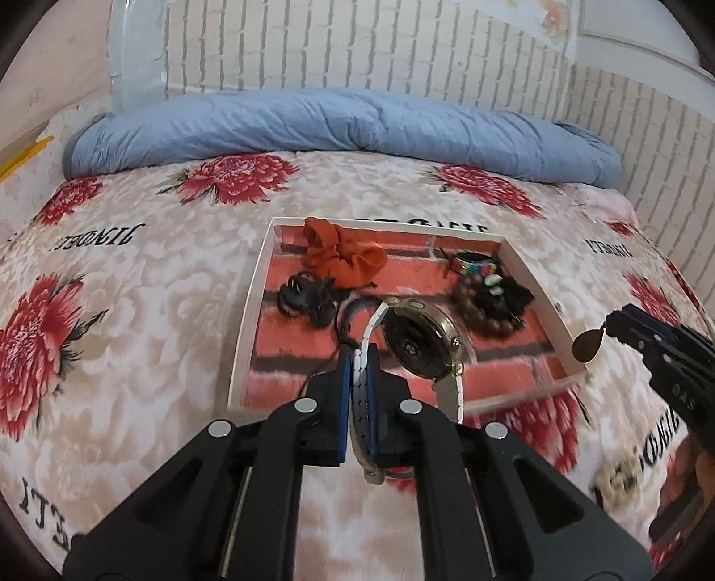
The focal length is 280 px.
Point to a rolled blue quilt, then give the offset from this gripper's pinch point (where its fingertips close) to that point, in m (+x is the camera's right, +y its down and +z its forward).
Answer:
[339, 125], offset (-0.042, -0.420, 0.459)

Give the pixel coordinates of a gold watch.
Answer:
(420, 339)

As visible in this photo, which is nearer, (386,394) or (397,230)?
(386,394)

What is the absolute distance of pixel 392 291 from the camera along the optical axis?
0.30 meters

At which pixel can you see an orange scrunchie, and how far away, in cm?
[344,253], 28.6 cm

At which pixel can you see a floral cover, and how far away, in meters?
(134, 286), 0.255 meters

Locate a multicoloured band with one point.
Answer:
[476, 267]

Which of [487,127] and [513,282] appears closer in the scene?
[513,282]

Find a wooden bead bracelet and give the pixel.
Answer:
(480, 308)

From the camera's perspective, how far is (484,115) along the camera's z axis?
0.70 meters

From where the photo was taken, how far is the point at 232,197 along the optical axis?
0.42m

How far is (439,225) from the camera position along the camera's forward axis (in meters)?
0.42

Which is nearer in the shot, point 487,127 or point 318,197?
point 318,197

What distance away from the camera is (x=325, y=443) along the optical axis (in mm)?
63

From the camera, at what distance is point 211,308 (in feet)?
0.82

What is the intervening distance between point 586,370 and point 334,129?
674 millimetres

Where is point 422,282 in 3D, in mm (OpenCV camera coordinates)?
(76, -3, 316)

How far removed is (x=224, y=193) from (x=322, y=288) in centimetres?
32.2

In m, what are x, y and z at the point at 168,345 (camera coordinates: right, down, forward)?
(-0.177, 0.058, 0.211)

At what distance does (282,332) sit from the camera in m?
0.24

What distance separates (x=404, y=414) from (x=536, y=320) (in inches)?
12.02

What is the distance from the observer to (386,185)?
1.670 ft

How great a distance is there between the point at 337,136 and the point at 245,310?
0.55 m
